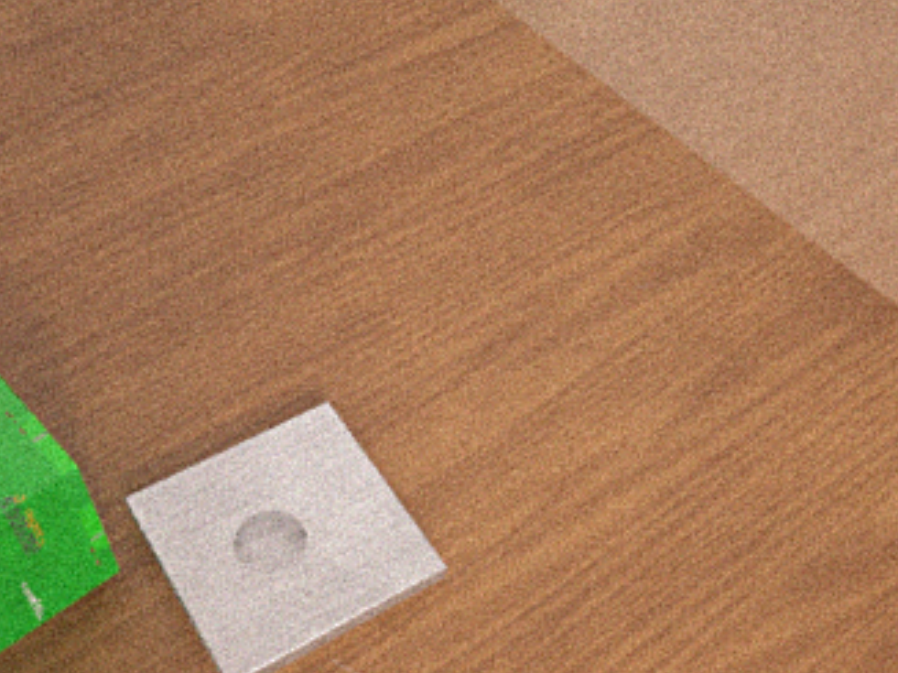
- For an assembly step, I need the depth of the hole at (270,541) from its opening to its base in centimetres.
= 0.7
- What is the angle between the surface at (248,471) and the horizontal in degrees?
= 0
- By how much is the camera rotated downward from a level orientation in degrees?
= 50
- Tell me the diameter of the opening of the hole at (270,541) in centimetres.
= 2.7
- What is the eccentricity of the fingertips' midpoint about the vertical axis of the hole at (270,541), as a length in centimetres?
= 18.1
